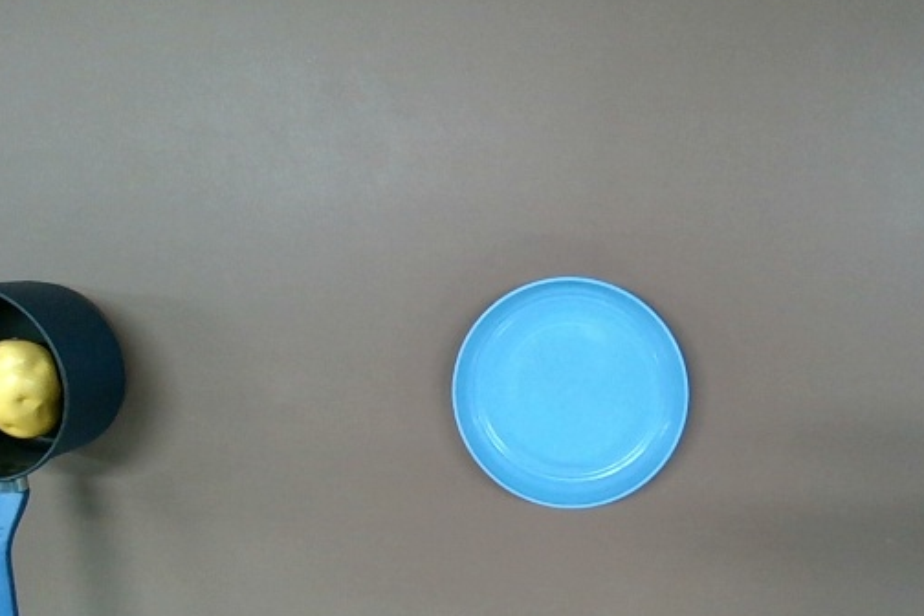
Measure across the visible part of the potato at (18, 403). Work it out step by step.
Actual span ≈ 8.7 cm
Opposite edges: (18, 340), (18, 439)
Span in the image = 439 − 340 = 99 px
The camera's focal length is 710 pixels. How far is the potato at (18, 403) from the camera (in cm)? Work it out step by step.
Distance = focal length × actual span / span in the image = 710 × 8.7 / 99 = 62.4 cm
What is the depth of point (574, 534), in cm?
65.0
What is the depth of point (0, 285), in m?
0.588
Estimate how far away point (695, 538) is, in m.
0.641
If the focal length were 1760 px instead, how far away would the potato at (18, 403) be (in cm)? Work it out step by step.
Distance = focal length × actual span / span in the image = 1760 × 8.7 / 99 = 154.7 cm
